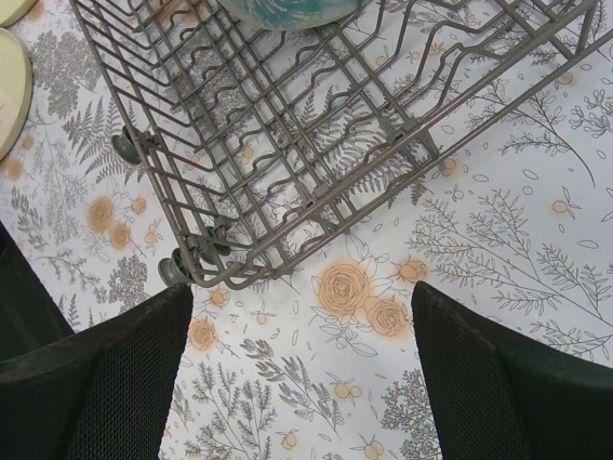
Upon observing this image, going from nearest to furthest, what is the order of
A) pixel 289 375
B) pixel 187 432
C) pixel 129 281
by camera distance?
pixel 289 375
pixel 187 432
pixel 129 281

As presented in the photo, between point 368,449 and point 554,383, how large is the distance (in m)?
0.283

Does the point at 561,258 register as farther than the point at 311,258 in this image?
No

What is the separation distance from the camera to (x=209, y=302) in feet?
1.265

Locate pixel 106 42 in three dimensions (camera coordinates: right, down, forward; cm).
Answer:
(-23.6, -22.0, 49.8)

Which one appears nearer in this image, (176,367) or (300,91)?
(176,367)

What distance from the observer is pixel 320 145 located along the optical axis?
0.359 meters

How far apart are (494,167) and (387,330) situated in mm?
141

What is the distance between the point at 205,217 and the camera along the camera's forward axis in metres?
0.402

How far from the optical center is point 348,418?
0.319 metres

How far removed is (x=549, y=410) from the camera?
6.4cm

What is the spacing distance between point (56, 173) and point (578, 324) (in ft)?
1.773

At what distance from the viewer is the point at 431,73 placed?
33.0 centimetres

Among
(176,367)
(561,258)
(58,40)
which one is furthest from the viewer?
(58,40)

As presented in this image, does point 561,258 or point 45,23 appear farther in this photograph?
point 45,23

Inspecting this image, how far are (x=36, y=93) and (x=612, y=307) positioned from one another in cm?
64.5

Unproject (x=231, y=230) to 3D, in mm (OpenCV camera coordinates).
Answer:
(-68, 0, 387)

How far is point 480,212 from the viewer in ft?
0.989

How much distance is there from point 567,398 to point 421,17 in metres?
0.344

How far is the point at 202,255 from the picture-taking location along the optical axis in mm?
324

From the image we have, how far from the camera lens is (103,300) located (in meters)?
0.441

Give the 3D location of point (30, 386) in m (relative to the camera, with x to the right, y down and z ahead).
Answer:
(-0.041, 0.023, 0.062)

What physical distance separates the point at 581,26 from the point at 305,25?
0.197 metres
